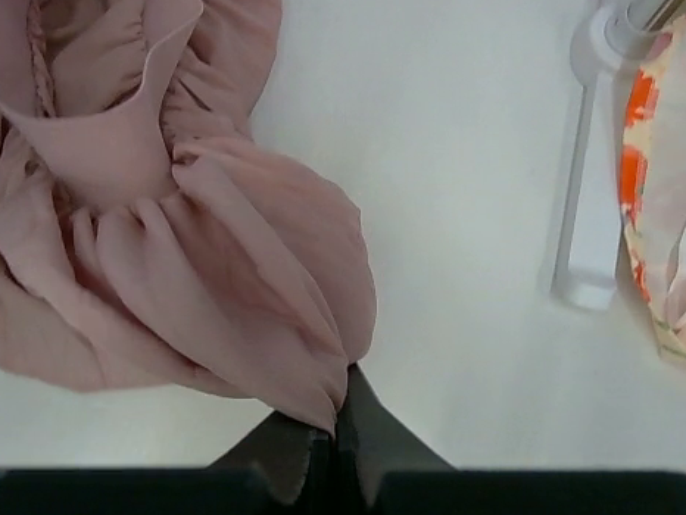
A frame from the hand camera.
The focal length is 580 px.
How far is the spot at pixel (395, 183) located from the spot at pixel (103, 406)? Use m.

0.221m.

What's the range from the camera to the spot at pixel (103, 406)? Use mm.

321mm.

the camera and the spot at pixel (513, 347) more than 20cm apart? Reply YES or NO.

YES.

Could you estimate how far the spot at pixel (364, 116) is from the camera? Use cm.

38.5cm.

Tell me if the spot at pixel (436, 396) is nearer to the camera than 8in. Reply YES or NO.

NO.

